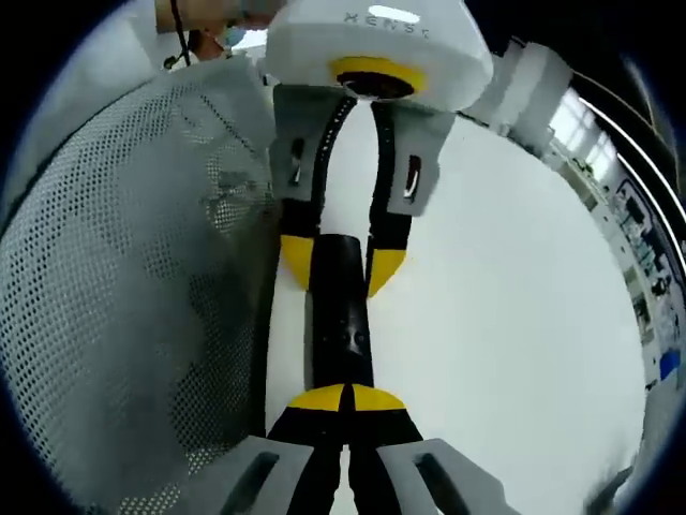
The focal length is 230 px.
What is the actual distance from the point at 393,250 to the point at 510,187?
0.40m

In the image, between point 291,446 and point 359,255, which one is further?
point 359,255

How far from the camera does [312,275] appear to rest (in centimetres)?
18.1

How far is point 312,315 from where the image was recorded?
171 mm

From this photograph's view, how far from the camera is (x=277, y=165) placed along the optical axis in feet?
0.39

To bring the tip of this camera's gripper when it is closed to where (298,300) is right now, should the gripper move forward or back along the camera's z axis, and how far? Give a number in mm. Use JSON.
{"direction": "forward", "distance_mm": 49}

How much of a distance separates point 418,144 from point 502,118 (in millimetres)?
2451

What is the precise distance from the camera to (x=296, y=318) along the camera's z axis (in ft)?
0.55

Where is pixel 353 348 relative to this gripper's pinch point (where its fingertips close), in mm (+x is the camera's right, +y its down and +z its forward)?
(-5, -4, 22)

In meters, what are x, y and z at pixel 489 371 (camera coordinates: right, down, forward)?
(0.135, 0.092, 0.165)

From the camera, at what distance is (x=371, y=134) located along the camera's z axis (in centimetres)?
33.5

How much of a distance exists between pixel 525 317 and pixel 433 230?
0.508ft

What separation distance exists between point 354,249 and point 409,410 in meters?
0.14

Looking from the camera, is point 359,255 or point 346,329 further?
point 359,255

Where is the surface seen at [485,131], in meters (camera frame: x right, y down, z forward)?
(0.458, -0.460, 0.525)

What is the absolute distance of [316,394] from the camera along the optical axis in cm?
9.7

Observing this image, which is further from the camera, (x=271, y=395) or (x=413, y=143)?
(x=271, y=395)

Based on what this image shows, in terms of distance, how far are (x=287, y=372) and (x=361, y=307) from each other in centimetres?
7.4

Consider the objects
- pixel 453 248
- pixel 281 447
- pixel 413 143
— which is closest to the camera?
pixel 281 447

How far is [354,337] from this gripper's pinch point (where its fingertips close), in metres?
0.03

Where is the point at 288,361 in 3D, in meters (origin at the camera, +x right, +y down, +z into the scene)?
(-0.040, 0.064, 0.152)

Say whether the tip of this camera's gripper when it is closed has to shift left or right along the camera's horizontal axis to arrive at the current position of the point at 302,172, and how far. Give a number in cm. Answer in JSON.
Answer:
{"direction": "left", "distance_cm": 3.6}

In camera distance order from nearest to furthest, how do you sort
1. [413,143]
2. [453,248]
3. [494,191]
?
[413,143] → [453,248] → [494,191]

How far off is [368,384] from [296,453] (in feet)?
0.31

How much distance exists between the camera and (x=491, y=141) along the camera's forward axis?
482 mm

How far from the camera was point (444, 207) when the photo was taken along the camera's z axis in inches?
10.36

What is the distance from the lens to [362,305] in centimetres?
17.3
